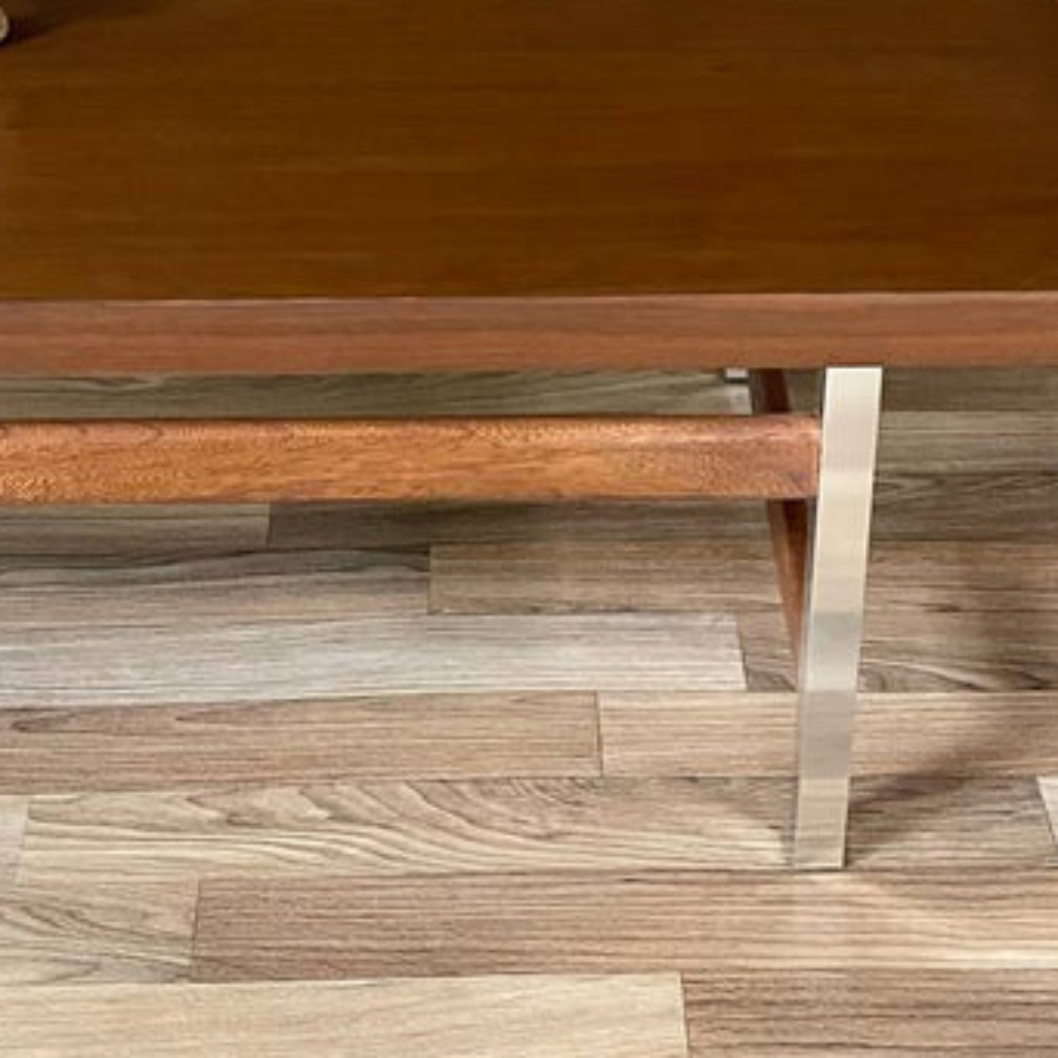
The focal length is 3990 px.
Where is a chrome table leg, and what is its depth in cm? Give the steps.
Location: (836, 614)
Opposite edges: (812, 867), (861, 366)
Span in pixels = sqrt((861 - 812)**2 + (867 - 366)**2) = 503 px
True span ~ 33.4 cm
Depth = focal length * true span / span in pixels = 3990 * 33.4 / 503 = 264.9 cm
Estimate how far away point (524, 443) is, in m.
2.58
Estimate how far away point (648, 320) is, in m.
2.47
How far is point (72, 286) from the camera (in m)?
2.48
